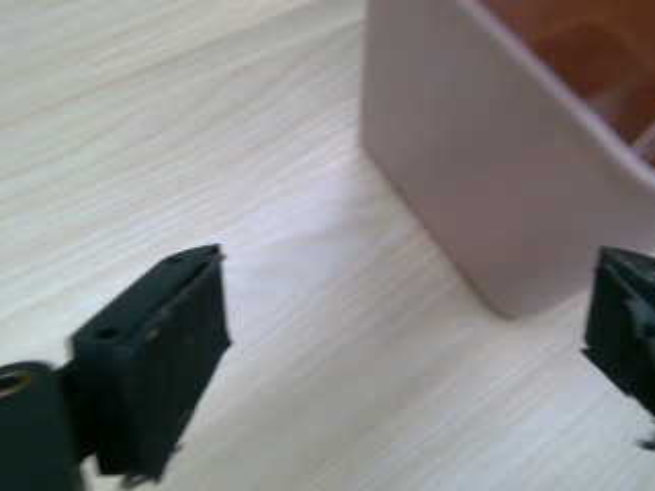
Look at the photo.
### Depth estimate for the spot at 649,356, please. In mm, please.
~64 mm

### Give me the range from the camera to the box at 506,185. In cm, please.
~15.4 cm

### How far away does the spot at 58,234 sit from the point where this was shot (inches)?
~9.4 in

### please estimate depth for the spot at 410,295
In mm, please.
~222 mm

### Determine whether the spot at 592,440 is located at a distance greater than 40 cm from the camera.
no

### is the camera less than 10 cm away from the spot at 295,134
no

